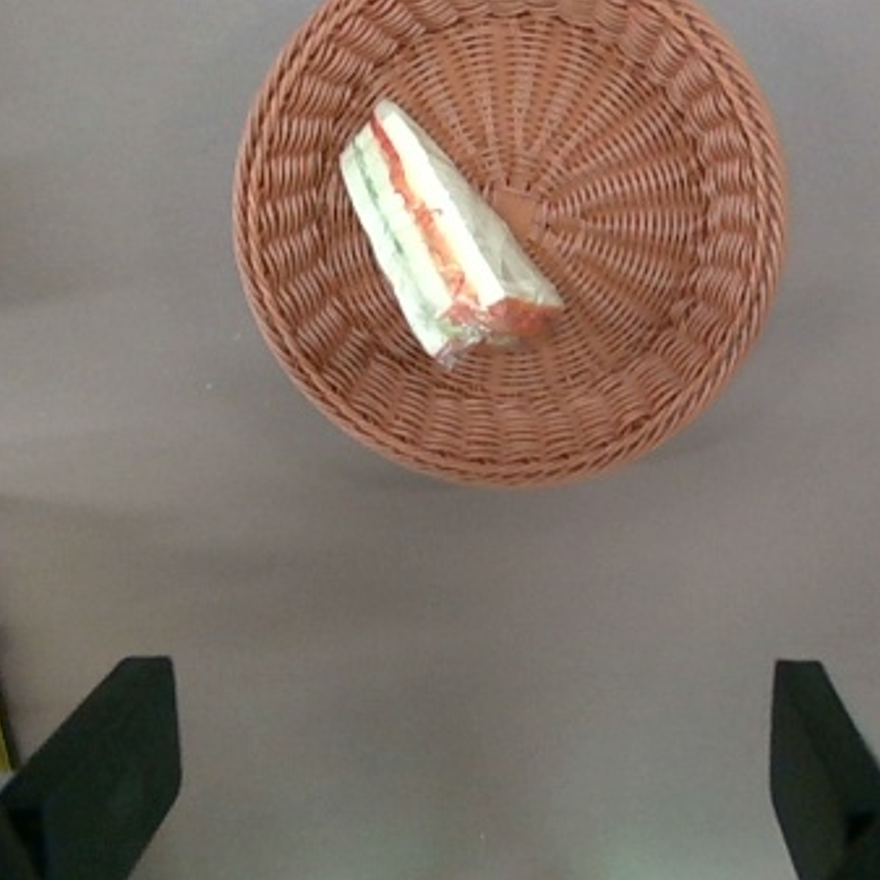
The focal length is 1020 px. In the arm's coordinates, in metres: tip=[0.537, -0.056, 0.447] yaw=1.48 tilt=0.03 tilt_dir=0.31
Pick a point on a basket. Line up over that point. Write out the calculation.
Basket: at (578, 87)
Going straight down, the gripper lands at: (520, 317)
Error right in the image ≈ 0.034 m
Error up in the image ≈ 0.117 m
Image right, in the arm's axes = (cos(yaw), sin(yaw)) = (cos(1.48), sin(1.48)) = (0.091, 0.996)
Image up, in the arm's axes = (-sin(yaw), cos(yaw)) = (-0.996, 0.091)
Move = error right × image right + error up × image up = 0.034 × (0.091, 0.996) + 0.117 × (-0.996, 0.091) = (-0.113, 0.045) m
Target = tip + move = (0.537, -0.056) + (-0.113, 0.045) = (0.424, -0.011) m
Length of the move = √((-0.113)² + 0.045²) = 0.122 m
Lined up to begin with (within 0.02 m)? 0.122 ≥ 0.02, so no
